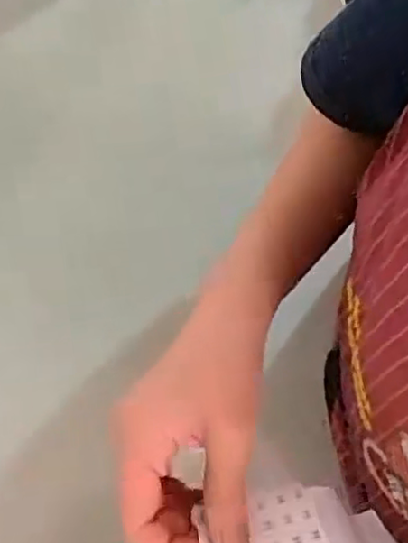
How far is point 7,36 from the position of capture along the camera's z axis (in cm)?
70.4

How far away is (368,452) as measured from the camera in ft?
1.162

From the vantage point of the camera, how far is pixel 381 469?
0.348m

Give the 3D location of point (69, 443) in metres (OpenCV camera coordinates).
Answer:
(-0.101, 0.131, 0.513)

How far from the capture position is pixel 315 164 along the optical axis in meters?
0.424

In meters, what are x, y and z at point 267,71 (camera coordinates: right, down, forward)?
(0.069, -0.214, 0.677)

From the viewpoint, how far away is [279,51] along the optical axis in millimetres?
665

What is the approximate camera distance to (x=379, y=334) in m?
0.313

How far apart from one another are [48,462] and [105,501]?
0.053 metres

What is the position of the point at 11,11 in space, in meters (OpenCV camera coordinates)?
(-0.207, -0.284, 0.703)

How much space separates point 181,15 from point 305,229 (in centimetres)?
43.3

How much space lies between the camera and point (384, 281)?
0.309m

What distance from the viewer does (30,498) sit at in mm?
504

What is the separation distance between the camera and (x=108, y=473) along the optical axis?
1.681ft
